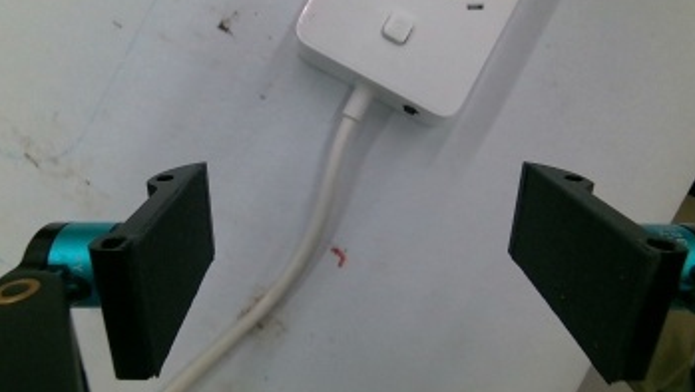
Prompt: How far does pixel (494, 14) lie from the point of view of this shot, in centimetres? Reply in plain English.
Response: The range from the camera to pixel (494, 14) is 20cm.

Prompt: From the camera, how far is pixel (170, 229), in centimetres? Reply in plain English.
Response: Measured from the camera, pixel (170, 229) is 8cm away.

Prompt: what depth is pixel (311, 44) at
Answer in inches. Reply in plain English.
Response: In this image, the depth of pixel (311, 44) is roughly 8in.

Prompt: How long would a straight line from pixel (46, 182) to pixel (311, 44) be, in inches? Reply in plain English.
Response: The 3D distance between pixel (46, 182) and pixel (311, 44) comes to 6in.

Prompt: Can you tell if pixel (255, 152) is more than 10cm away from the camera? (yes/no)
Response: yes

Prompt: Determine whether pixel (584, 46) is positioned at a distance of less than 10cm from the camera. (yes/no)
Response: no

